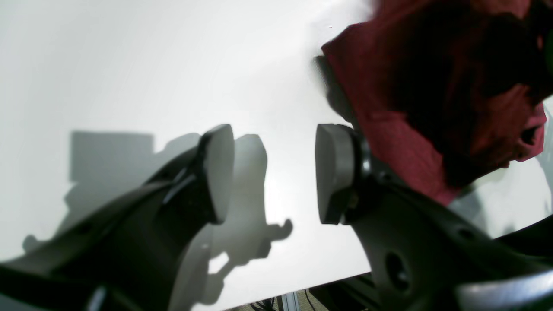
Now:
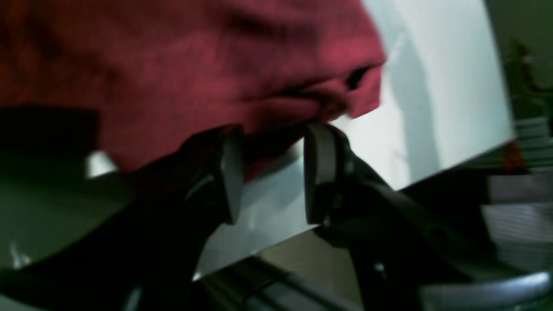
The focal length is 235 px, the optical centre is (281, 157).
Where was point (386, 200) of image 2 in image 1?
on the gripper
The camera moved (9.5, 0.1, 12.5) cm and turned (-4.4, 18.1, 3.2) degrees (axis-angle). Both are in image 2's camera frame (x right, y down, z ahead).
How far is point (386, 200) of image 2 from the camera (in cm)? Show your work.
Same point in image 1: it moves with the camera, so can't triangulate
Depth ≈ 6.9 cm
